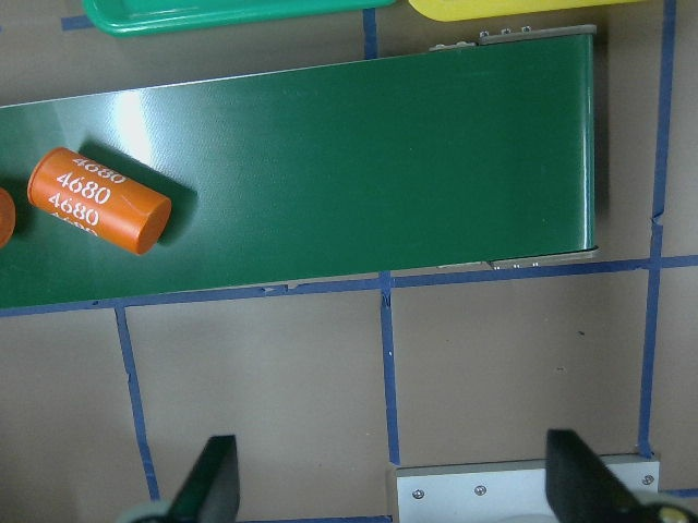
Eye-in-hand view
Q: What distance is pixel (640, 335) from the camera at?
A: 460mm
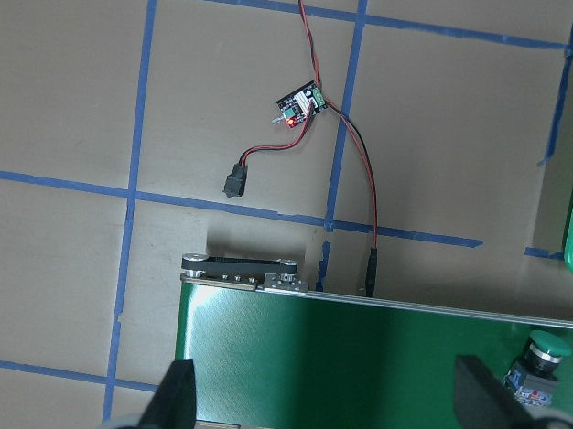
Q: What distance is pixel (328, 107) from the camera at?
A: 496mm
